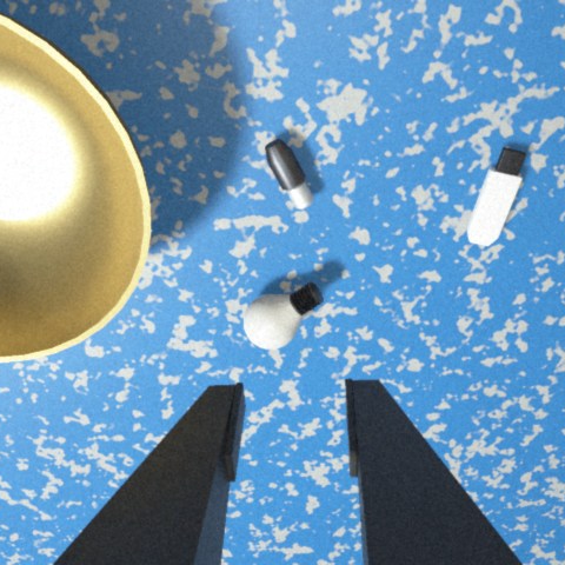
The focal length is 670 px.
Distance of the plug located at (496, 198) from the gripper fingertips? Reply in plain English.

roughly 8.5 inches

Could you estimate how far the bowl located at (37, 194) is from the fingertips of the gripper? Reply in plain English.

Close to 9.3 inches.

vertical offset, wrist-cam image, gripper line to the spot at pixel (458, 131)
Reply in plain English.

Looks like 0.3 inches up.

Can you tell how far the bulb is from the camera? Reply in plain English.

That's 14.3 inches.

